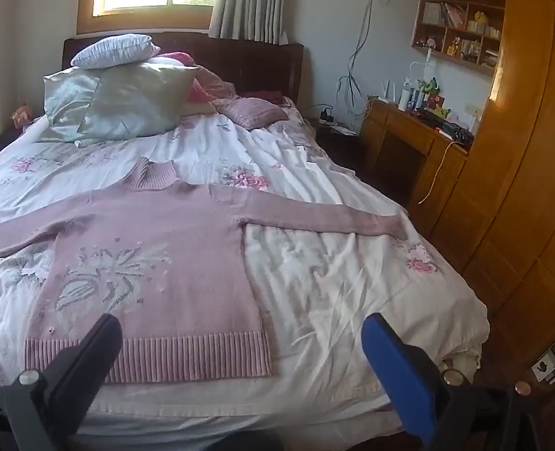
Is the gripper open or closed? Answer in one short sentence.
The gripper is open.

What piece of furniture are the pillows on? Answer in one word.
Bed

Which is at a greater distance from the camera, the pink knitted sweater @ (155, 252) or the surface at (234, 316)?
pink knitted sweater @ (155, 252)

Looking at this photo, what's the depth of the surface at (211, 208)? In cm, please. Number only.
72.2

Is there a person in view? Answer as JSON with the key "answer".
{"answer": "no"}

